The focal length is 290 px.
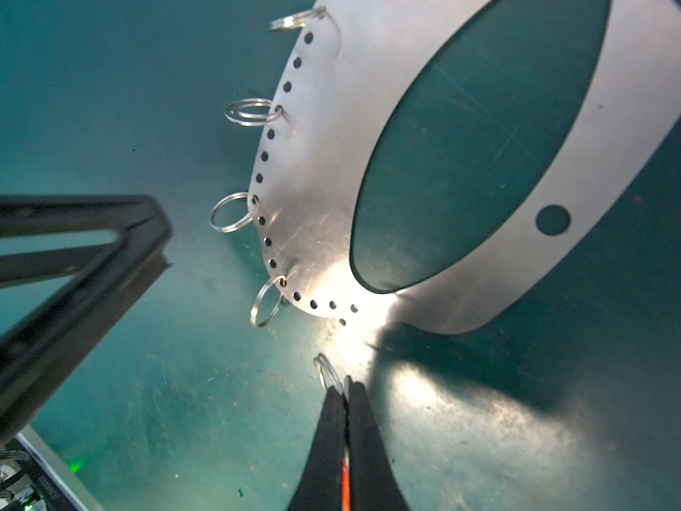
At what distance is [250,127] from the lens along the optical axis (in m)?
0.129

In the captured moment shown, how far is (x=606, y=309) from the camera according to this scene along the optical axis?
86mm

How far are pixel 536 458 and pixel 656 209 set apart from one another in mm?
82

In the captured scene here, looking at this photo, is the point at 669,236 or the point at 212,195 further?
the point at 212,195

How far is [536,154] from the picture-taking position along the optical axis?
0.086 meters

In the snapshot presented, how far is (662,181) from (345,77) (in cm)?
10.1

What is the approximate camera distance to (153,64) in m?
0.150

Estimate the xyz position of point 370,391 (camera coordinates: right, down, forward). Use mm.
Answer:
(13, 53, 125)

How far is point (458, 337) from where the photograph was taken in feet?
0.346

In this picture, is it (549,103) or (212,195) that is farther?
(212,195)

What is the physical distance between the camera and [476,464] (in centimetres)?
11.1

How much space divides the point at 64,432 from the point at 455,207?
368 mm

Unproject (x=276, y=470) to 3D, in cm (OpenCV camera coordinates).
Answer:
(-3.3, 10.4, 15.8)

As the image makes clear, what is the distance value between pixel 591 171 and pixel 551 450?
0.085 meters

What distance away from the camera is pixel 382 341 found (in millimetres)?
119

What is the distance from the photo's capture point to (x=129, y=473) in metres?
0.227

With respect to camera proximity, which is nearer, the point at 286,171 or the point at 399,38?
the point at 399,38
